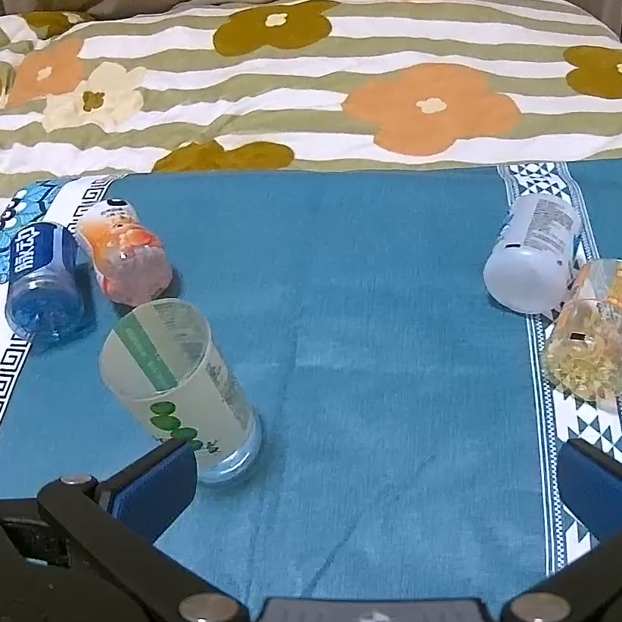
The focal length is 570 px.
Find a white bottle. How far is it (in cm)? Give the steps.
Location: (530, 267)
Edge pixels: (498, 239), (572, 267)
Apparent size = √((572 - 498)² + (267 - 239)²) = 79 px
Actual size ≈ 5.5 cm
Depth = focal length · actual size / apparent size = 570 · 5.5 / 79 = 39.7 cm
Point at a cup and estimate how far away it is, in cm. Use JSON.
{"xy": [164, 366], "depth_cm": 32.2}
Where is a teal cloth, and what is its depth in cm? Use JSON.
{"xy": [395, 479], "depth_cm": 33.3}
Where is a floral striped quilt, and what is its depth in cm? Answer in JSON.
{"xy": [378, 79], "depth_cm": 96.0}
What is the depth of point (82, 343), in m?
0.407
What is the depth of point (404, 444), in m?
0.348
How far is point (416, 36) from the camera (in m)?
1.050
